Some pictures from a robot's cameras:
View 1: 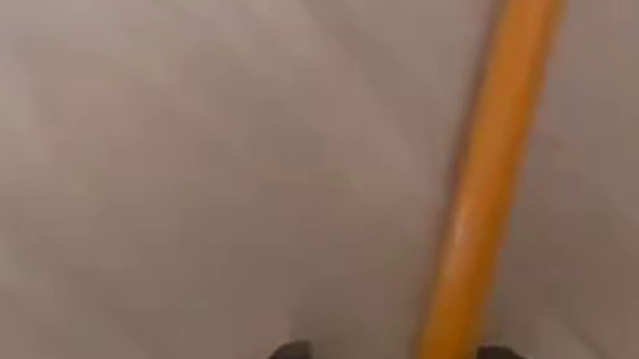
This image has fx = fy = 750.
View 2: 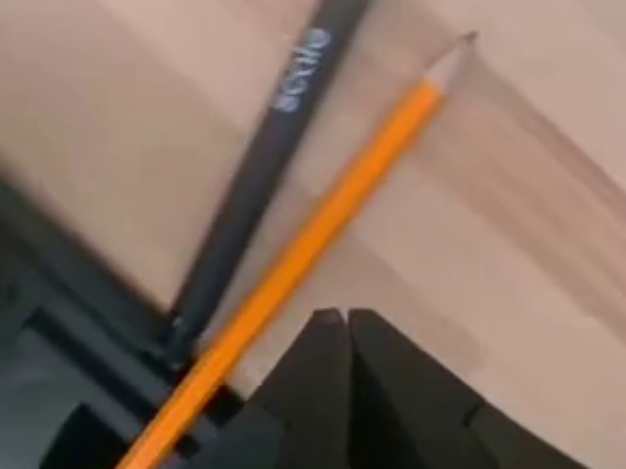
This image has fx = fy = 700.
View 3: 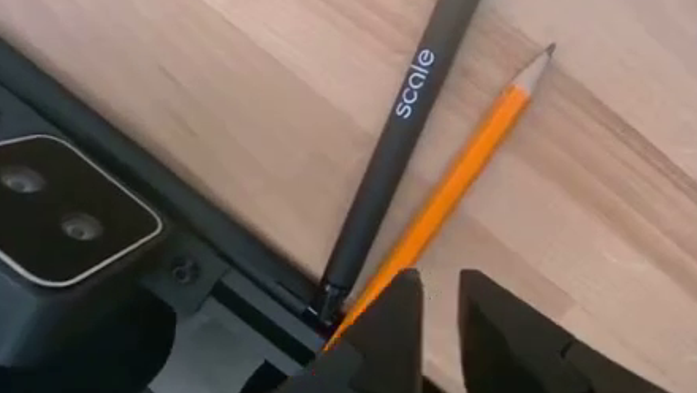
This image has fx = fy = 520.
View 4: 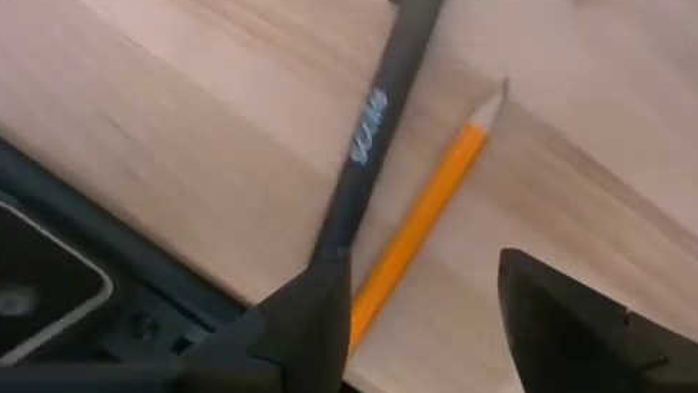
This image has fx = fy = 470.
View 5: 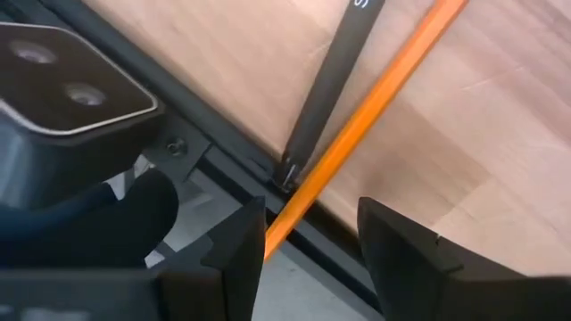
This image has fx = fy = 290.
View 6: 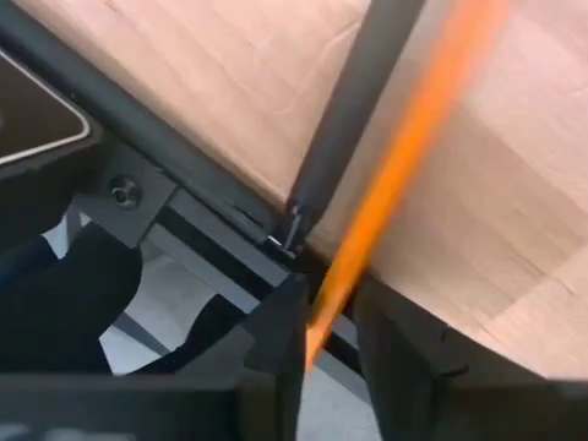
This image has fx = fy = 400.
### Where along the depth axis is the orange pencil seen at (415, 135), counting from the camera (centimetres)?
8.0

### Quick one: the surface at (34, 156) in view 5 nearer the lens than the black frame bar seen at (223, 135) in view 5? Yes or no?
yes

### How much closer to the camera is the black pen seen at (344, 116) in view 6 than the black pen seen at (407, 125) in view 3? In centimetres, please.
5.4

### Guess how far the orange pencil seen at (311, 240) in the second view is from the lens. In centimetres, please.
15.3

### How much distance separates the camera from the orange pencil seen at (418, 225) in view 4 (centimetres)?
12.0

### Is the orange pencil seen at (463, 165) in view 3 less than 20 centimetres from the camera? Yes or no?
yes

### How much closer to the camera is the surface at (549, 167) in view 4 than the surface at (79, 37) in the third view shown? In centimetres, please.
3.6

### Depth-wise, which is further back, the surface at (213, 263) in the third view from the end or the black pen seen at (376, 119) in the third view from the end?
surface at (213, 263) in the third view from the end

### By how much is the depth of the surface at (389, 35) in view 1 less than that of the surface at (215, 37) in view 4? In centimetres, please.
2.0

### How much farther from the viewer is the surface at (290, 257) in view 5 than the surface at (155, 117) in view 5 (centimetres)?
2.3

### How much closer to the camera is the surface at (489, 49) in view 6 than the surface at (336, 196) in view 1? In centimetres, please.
2.8

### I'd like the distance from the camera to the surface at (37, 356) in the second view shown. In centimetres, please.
16.4

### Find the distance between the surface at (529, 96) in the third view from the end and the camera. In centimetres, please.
11.3

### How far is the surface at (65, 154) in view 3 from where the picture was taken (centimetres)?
14.2

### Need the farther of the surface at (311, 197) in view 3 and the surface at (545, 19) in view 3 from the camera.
surface at (311, 197) in view 3

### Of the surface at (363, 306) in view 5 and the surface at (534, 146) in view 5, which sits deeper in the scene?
surface at (363, 306) in view 5

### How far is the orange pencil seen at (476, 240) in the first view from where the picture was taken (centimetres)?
10.4

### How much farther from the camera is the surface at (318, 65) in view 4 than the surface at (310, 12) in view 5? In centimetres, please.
2.5

